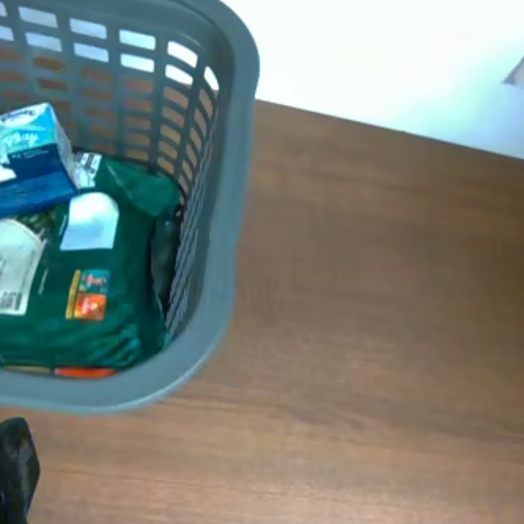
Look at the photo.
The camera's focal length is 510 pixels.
**Please say distance from gripper finger tip until the green pouch at (22, 291). (Unit: inches) Digits only.**
14.7

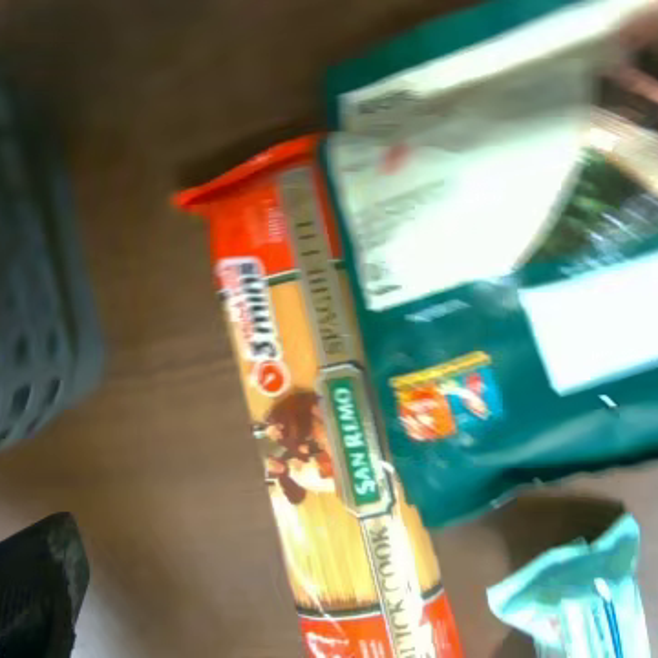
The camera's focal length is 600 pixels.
**Please say distance from gripper finger tip until the teal packet at (587, 172). (Unit: inches) Digits only.**
7.0

